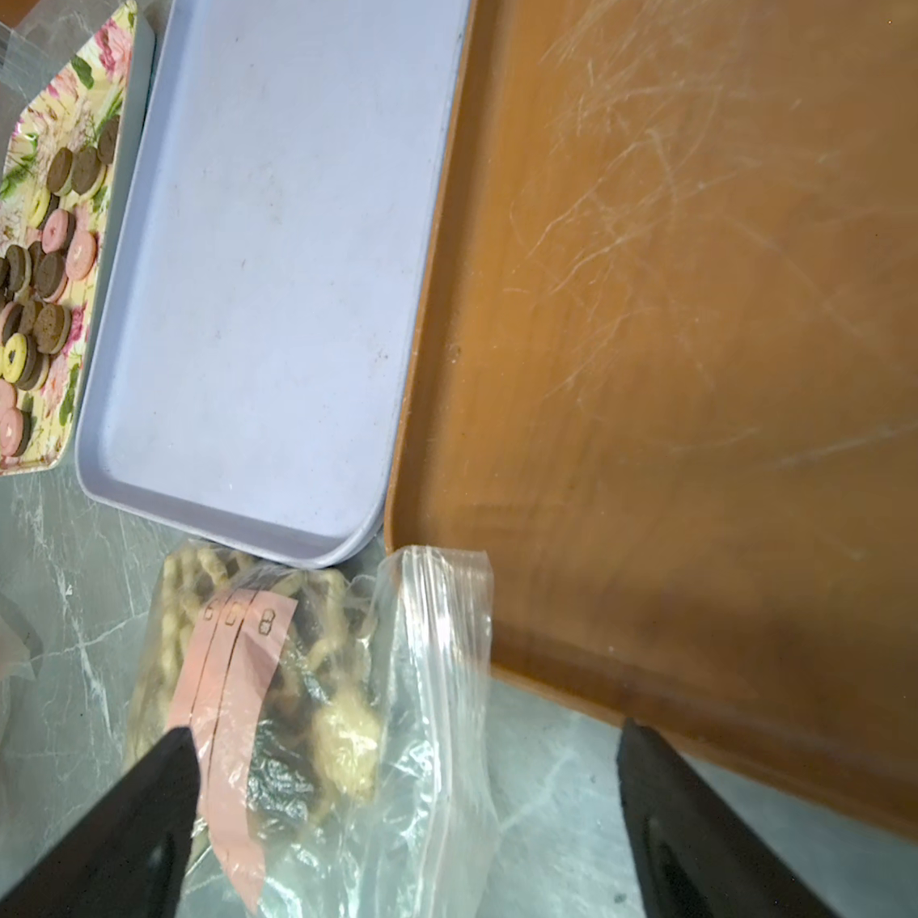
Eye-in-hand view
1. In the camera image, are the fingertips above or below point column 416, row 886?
In the camera image, the fingertips are above point column 416, row 886.
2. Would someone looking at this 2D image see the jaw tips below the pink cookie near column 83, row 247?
Yes.
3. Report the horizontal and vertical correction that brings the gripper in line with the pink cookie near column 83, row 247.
Roughly 219mm left and 37mm up.
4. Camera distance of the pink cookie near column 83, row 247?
Roughly 360mm.
